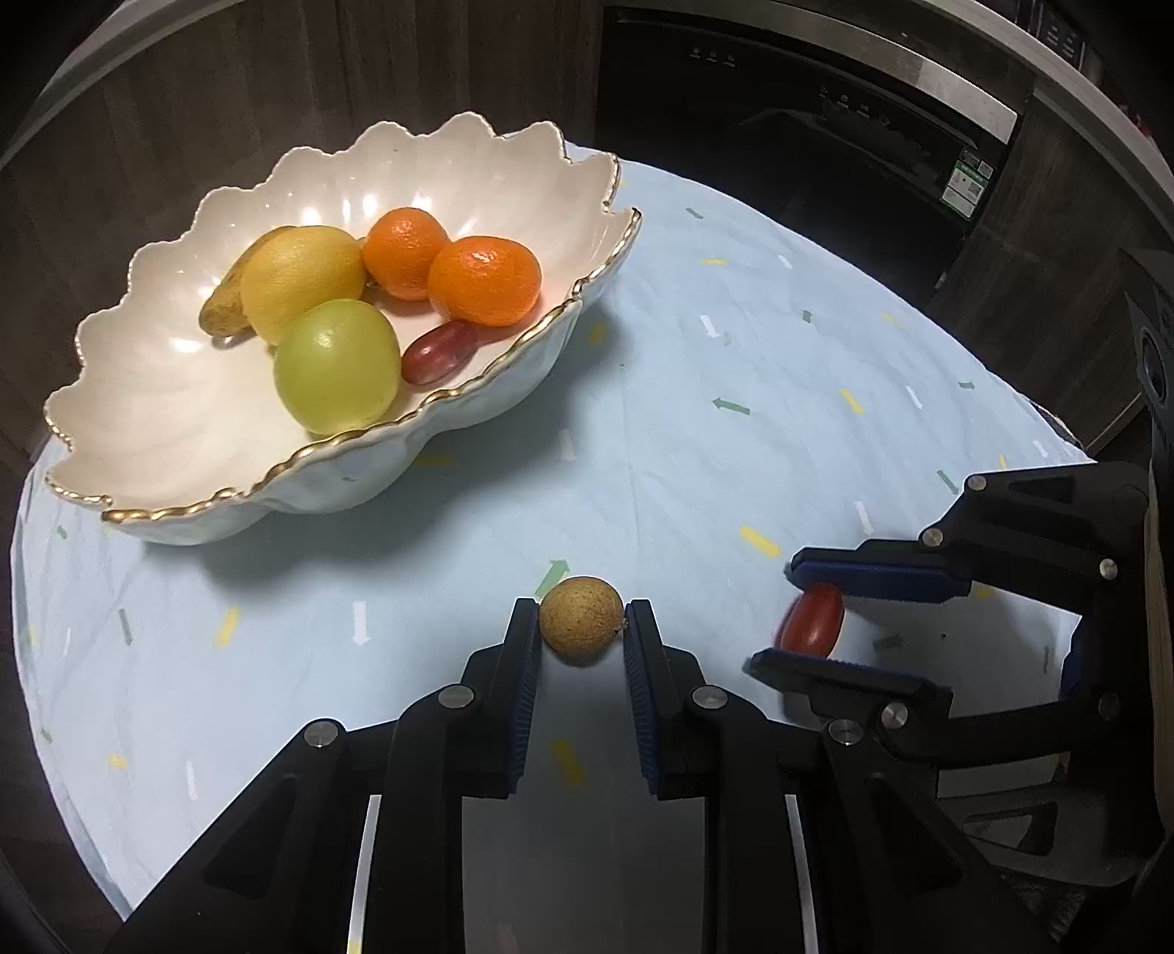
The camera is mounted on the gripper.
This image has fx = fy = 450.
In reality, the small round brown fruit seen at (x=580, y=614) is 0.02 m wide.
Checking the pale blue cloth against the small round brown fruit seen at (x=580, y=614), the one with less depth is the small round brown fruit.
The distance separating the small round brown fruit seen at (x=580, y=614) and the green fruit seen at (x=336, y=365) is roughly 0.11 m.
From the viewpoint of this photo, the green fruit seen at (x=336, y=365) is 0.12 m away.
